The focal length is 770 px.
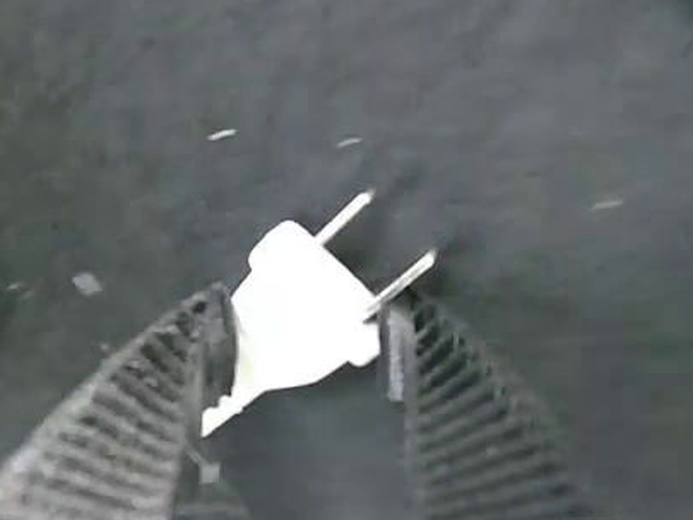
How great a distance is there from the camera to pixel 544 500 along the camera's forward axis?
0.088m

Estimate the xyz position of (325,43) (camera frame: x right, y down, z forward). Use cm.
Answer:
(-0.3, -3.3, 11.7)

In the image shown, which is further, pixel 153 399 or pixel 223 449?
pixel 223 449

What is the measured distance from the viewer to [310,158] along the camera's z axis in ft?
0.401

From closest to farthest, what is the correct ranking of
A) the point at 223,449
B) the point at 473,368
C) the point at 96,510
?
the point at 96,510 → the point at 473,368 → the point at 223,449

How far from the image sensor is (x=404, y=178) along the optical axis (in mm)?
121

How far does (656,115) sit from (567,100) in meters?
0.013

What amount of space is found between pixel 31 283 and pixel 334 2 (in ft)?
0.229

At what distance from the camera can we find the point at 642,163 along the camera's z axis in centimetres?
11.6

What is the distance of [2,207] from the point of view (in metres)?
0.131

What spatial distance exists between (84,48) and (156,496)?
7.2cm

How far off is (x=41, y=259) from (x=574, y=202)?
0.289 ft

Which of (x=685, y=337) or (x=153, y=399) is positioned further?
(x=685, y=337)

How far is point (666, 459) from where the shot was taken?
12.8 cm

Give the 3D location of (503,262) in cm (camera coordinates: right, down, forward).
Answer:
(2.5, 0.0, 12.3)

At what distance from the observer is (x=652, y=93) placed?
114 millimetres

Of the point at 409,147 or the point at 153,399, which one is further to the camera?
the point at 409,147

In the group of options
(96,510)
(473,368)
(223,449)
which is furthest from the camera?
(223,449)

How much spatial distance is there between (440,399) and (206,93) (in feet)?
0.195

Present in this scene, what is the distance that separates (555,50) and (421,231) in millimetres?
34

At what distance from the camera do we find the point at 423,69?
117mm

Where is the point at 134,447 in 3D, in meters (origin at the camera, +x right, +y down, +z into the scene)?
(-0.025, 0.022, 0.093)

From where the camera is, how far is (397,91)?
0.118 metres
